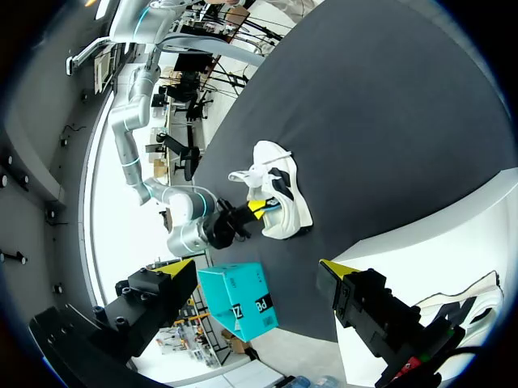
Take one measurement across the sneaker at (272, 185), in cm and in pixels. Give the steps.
Physical size ≈ 24.3 cm
Edges: (253, 155), (299, 229)
Size in pixels = √((299 - 253)² + (229 - 155)²) = 87 px
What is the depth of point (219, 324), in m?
2.819
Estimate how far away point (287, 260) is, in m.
0.489
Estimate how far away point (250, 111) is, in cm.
59.4
